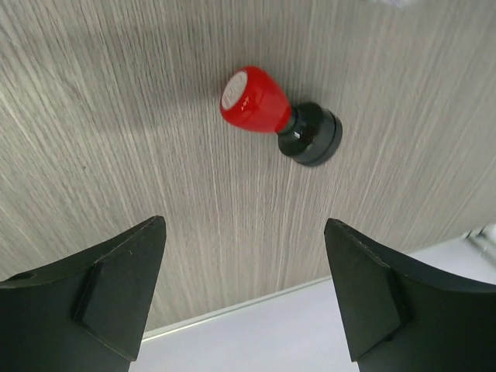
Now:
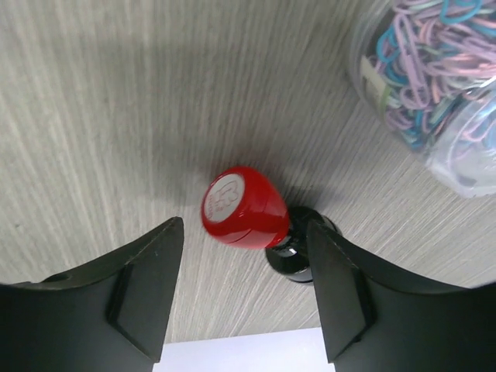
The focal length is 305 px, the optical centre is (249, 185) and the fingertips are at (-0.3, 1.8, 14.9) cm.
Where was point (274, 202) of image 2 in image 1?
[275, 89]
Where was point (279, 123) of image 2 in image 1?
[261, 25]
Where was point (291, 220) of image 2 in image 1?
[292, 107]
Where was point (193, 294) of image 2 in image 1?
[233, 234]
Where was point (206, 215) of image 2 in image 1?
[223, 105]
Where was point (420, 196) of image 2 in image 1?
[395, 82]
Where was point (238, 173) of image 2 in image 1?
[242, 70]
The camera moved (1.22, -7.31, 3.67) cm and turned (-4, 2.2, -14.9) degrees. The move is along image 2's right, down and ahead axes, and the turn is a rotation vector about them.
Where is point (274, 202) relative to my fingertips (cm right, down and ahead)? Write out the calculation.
Same point in image 1: (275, 89)
Lens distortion: small
Corrected for the turn = (275, 89) rotated by (4, -2.2, 14.9) degrees = (291, 74)
Shift in y = 74 − 202 = -128 px
Pixels from centre = 74 − 185 = -111 px
Depth = (focal length × move down − pixels from centre × move ahead) ÷ shift = (305 × (-7.31) − (-111) × 3.67) ÷ (-128) = (-2229.55 − (-407.37)) ÷ (-128) = -1822.18 ÷ (-128) = 14.2 cm
Right of the camera = (x − centre x) × depth ÷ focal length = (274 − 249) × 14.2 ÷ 305 = 1.2 cm
Down from the camera = (y − centre y) × depth ÷ focal length = (202 − 185) × 14.2 ÷ 305 = 0.8 cm
From the fingertips = (right, down, depth) − fingertips = (1.2, 0.8, 14.2) − (-0.3, 1.8, 14.9) = (1.5, -1.0, -0.7) cm
Would the fingertips close on that exact spot? maybe
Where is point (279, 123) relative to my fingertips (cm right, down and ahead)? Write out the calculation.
Same point in image 1: (261, 25)
Lens distortion: small
Corrected for the turn = (261, 25) rotated by (4, -2.2, 14.9) degrees = (295, 5)
Shift in y = 5 − 123 = -118 px
Pixels from centre = 5 − 185 = -180 px
Depth = (focal length × move down − pixels from centre × move ahead) ÷ shift = (305 × (-7.31) − (-180) × 3.67) ÷ (-118) = (-2229.55 − (-660.6)) ÷ (-118) = -1568.95 ÷ (-118) = 13.3 cm
Right of the camera = (x − centre x) × depth ÷ focal length = (279 − 249) × 13.3 ÷ 305 = 1.3 cm
Down from the camera = (y − centre y) × depth ÷ focal length = (123 − 185) × 13.3 ÷ 305 = -2.7 cm
From the fingertips = (right, down, depth) − fingertips = (1.3, -2.7, 13.3) − (-0.3, 1.8, 14.9) = (1.6, -4.5, -1.6) cm
Would the fingertips close on that exact spot? no
